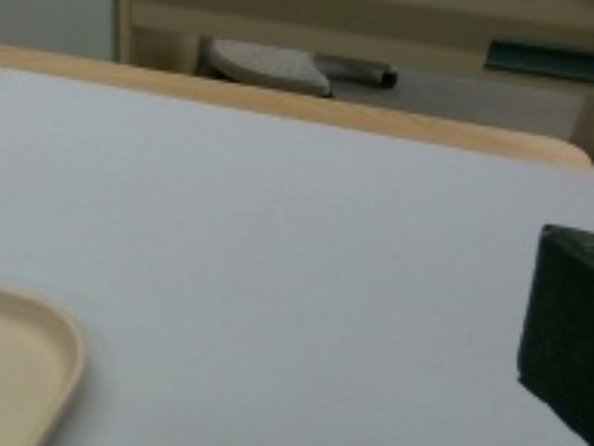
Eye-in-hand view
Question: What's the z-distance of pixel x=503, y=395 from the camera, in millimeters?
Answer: 248 mm

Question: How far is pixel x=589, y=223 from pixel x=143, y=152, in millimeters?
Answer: 232 mm

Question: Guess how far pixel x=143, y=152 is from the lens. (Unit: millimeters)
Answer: 361 mm

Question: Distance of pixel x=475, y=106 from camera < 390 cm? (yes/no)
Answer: yes

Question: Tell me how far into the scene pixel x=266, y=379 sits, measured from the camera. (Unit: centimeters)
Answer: 23.5 cm

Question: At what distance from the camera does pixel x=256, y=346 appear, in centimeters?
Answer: 24.8 cm

